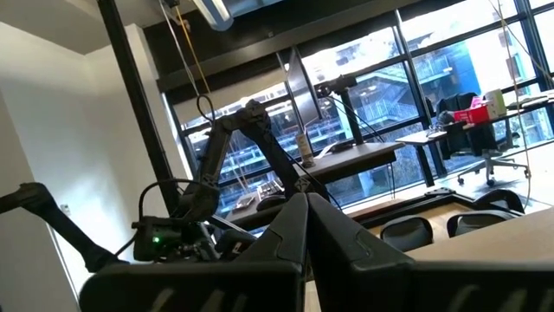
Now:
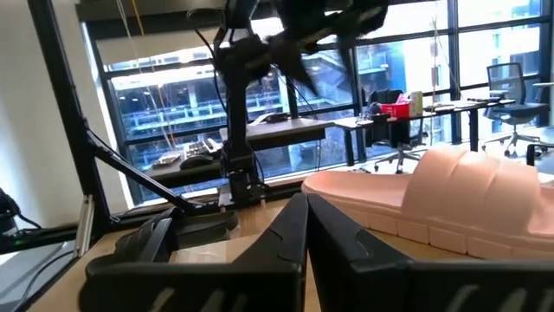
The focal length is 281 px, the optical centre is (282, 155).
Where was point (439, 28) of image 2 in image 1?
[506, 16]
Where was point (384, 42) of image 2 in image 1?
[443, 47]
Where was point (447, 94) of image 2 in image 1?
[535, 85]
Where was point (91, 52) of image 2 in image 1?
[170, 116]
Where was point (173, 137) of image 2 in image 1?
[245, 179]
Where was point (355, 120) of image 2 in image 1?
[425, 133]
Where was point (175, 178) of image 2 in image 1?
[253, 220]
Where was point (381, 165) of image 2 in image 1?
[466, 178]
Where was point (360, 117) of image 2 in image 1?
[431, 130]
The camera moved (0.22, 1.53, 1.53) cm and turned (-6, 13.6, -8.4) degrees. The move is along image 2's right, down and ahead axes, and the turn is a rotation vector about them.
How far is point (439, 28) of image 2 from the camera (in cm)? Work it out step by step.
Match in image 1: (506, 16)
Lens distortion: small
Corrected for the turn = (506, 16) rotated by (6, -13.6, 8.4) degrees = (437, 29)
Parallax in x = 437 - 439 = -2 px, too small to triangulate
Estimated depth ≈ 377.0 cm
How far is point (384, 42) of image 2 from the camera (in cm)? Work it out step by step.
Match in image 1: (443, 47)
Lens distortion: small
Corrected for the turn = (443, 47) rotated by (6, -13.6, 8.4) degrees = (383, 44)
Parallax in y = 44 - 42 = 2 px, too small to triangulate
Estimated depth ≈ 371.8 cm
